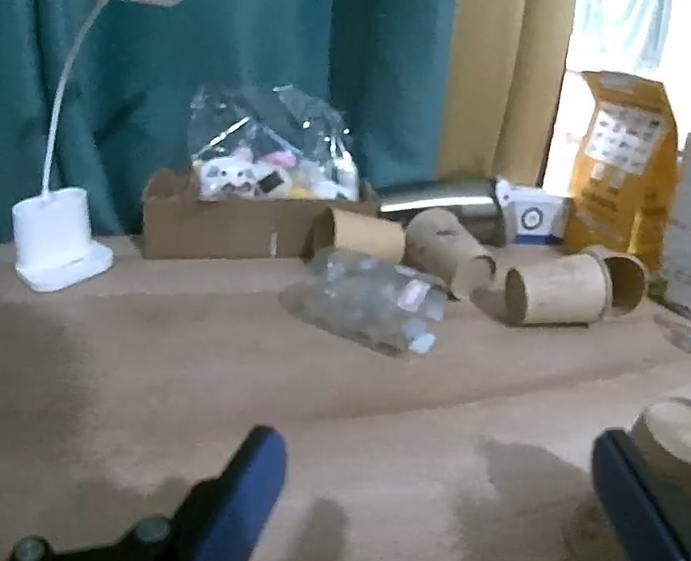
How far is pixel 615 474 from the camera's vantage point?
0.085m

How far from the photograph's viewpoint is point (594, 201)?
549 mm

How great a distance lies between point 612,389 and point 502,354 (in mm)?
95

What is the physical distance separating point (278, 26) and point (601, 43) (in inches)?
56.04

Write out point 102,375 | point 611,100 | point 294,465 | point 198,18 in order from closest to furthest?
point 294,465 → point 102,375 → point 198,18 → point 611,100

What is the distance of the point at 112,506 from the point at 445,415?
0.688ft

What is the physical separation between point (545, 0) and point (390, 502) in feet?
1.865

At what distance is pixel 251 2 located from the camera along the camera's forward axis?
474 mm

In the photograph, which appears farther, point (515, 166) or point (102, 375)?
point (515, 166)

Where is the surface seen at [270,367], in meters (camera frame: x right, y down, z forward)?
(-0.054, 0.060, 0.329)

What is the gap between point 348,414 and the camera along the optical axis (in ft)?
0.949

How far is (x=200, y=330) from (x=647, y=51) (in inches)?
63.56

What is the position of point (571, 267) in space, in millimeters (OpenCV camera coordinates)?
(199, -14, 386)

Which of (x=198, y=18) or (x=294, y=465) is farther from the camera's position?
(x=198, y=18)

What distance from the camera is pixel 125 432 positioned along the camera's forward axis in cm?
25.3

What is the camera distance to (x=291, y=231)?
501mm

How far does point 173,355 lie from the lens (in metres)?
0.332

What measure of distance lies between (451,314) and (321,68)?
357mm

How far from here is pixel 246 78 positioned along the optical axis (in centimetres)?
51.1

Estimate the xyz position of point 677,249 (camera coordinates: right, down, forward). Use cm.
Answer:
(37.0, -4.3, 44.0)

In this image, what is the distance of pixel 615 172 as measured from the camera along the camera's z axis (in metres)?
0.512

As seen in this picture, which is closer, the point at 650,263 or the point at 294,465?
the point at 294,465

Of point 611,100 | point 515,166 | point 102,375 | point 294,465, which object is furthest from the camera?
point 515,166
